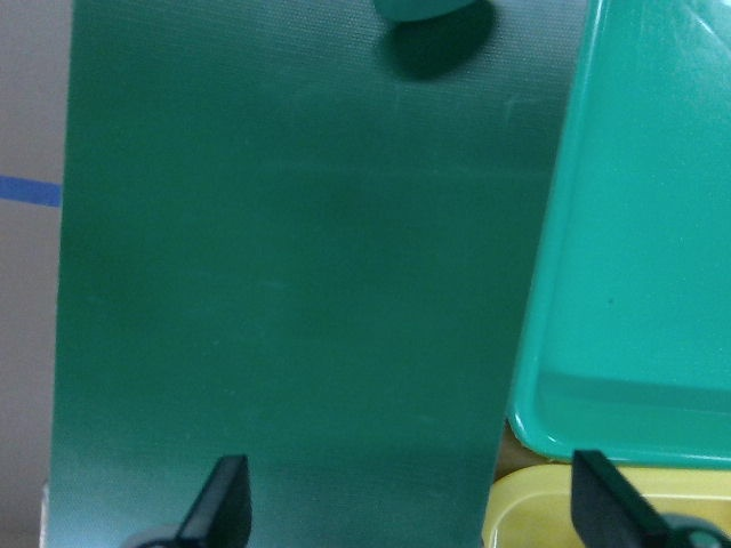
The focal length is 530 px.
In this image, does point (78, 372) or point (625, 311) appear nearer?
point (78, 372)

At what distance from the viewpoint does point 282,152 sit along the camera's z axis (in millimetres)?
164

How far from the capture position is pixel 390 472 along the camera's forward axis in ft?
0.60

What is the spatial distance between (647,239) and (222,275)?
189 mm

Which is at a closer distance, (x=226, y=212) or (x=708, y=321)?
(x=226, y=212)

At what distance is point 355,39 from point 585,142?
124mm

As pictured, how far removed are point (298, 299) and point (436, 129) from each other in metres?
0.07

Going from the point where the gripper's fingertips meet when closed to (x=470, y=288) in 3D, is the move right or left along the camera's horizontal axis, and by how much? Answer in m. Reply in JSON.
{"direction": "right", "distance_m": 0.022}

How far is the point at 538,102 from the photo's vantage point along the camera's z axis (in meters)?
0.17

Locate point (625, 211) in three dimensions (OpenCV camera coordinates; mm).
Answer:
(116, -28, 240)

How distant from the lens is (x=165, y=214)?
0.17 meters

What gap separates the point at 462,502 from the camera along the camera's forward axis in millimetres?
187

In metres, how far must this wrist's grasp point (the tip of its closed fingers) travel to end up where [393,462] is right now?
0.03

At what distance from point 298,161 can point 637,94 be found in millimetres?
160

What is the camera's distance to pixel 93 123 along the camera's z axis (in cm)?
15.9

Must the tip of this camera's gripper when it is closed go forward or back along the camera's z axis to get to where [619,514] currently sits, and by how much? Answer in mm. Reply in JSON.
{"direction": "back", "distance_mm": 44}

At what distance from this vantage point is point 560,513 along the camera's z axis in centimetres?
26.6

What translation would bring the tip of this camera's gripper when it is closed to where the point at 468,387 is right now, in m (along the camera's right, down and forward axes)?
(0.022, -0.019, 0.020)

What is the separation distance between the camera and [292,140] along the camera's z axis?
0.16 m

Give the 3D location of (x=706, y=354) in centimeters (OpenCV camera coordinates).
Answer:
(16.3, 3.9, 25.5)

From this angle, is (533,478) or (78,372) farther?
(533,478)

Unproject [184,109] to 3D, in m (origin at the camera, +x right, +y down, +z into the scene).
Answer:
(-0.055, -0.050, 0.160)

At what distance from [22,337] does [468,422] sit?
0.20 meters

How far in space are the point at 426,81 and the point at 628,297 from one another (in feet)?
0.50

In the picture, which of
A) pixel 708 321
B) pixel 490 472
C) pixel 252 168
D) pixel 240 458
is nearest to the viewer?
pixel 240 458

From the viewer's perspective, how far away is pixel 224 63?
158 millimetres

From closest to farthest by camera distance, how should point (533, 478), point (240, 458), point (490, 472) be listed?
point (240, 458) < point (490, 472) < point (533, 478)
